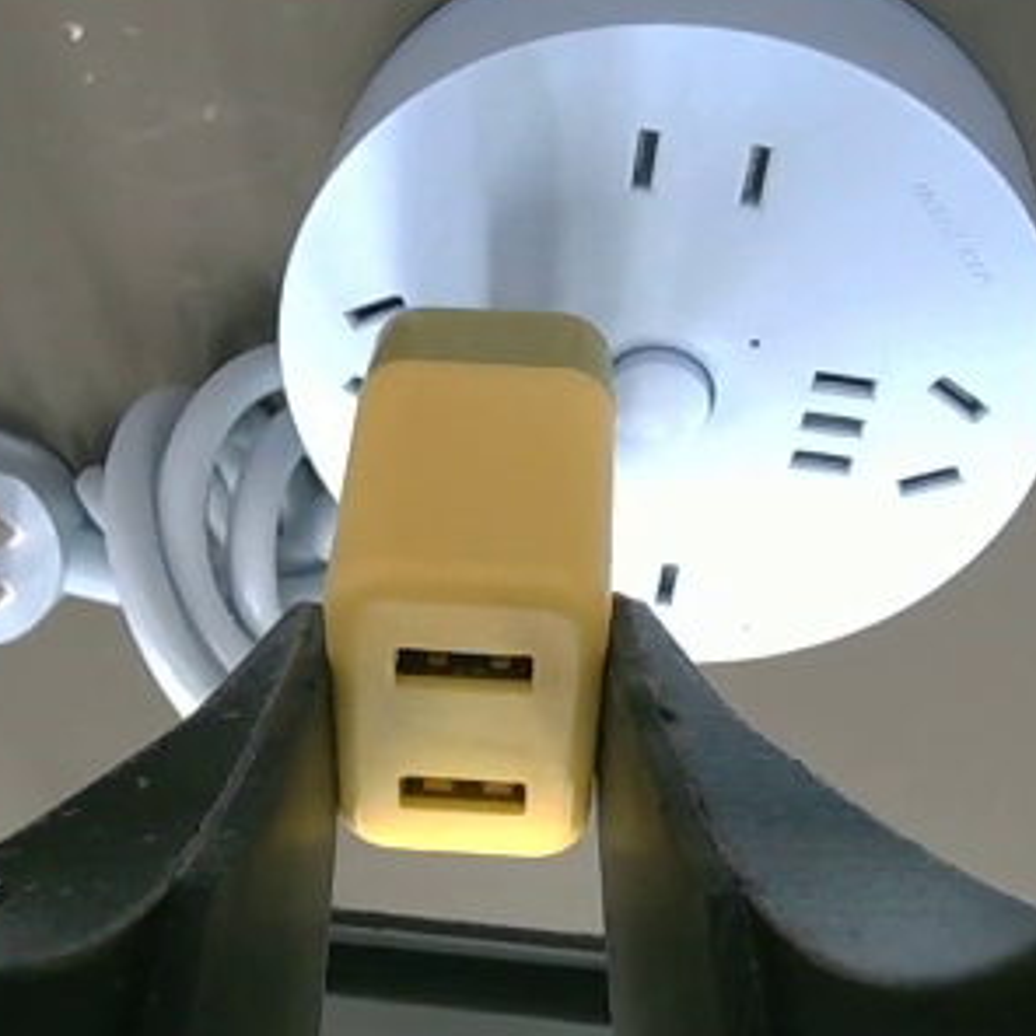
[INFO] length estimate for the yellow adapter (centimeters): 6
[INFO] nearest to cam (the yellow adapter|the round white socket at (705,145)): yellow adapter
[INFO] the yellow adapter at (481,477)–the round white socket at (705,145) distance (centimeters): 5
